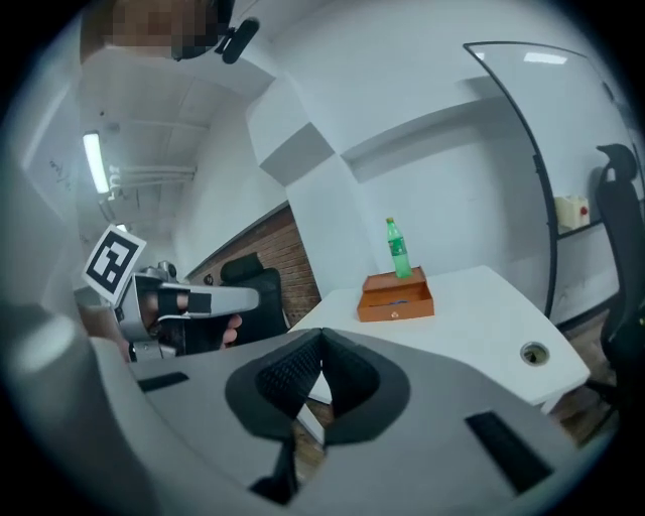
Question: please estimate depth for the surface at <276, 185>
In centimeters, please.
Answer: 103.9 cm

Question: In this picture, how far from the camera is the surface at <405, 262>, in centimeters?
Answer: 53.6 cm

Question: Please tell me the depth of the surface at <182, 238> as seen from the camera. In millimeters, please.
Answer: 2790 mm

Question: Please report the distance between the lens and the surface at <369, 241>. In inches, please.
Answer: 28.8 in

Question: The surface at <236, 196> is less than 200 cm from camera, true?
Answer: Yes

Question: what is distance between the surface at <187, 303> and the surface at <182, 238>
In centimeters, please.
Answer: 409.0 cm

